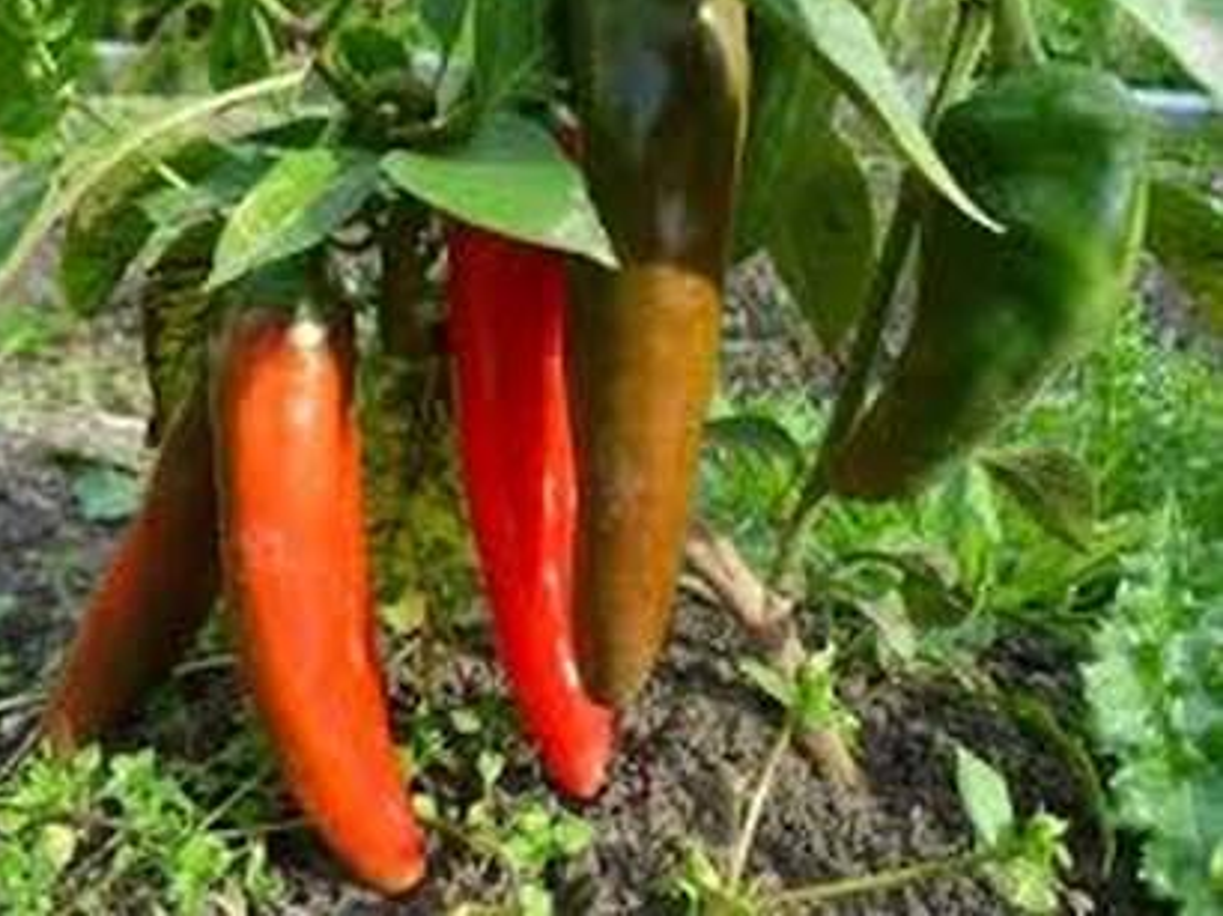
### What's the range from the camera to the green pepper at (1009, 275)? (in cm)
106.7

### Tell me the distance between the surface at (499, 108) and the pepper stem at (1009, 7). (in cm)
12.5

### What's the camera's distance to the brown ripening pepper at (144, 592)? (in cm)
118.9

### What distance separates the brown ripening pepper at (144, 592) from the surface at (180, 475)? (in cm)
3.4

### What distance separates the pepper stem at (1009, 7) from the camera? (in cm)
108.2

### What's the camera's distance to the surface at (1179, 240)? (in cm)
116.4

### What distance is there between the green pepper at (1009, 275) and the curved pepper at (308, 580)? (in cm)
19.4

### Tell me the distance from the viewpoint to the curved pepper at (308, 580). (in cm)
112.8

